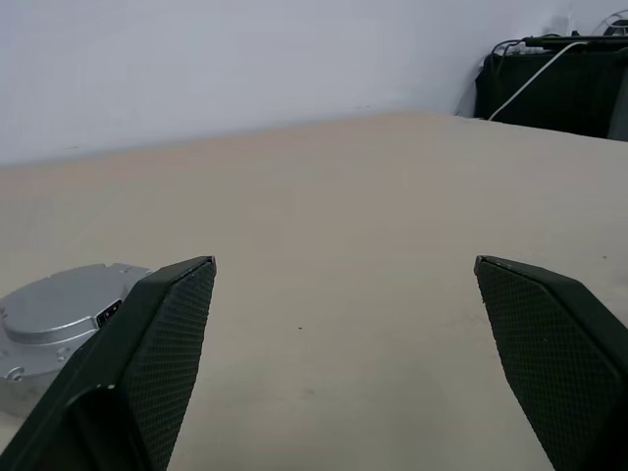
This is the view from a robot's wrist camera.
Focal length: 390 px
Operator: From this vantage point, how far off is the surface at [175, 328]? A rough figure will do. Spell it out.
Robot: seven centimetres
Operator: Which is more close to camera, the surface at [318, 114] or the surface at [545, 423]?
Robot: the surface at [545, 423]
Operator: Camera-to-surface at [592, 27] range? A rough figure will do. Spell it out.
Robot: one hundred centimetres
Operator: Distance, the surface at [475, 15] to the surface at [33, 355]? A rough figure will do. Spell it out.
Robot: ninety-eight centimetres
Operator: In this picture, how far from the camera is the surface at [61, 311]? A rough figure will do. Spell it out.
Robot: nineteen centimetres
